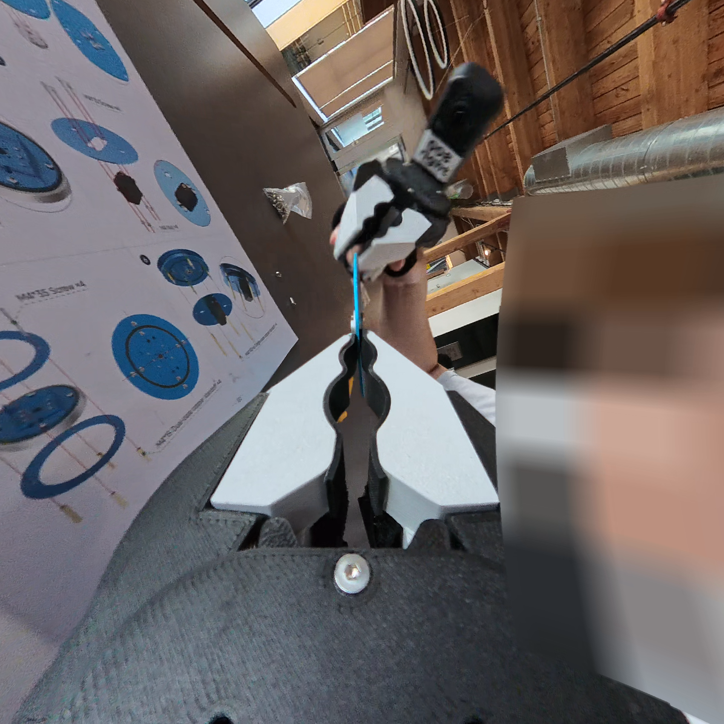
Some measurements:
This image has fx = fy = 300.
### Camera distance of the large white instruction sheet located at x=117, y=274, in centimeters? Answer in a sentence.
The distance between the lens and the large white instruction sheet located at x=117, y=274 is 12.9 cm.

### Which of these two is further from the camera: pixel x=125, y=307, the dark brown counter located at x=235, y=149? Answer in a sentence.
Comparing the dark brown counter located at x=235, y=149 and pixel x=125, y=307, the more distant object is the dark brown counter located at x=235, y=149.

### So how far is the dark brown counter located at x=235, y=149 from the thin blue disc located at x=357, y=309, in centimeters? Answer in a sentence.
The distance from the dark brown counter located at x=235, y=149 to the thin blue disc located at x=357, y=309 is 27.0 cm.

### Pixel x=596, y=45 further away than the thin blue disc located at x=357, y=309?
Yep.

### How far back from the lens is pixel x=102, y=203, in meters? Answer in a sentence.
The range from the camera to pixel x=102, y=203 is 0.134 m.

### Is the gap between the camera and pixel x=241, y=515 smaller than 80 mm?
Yep.

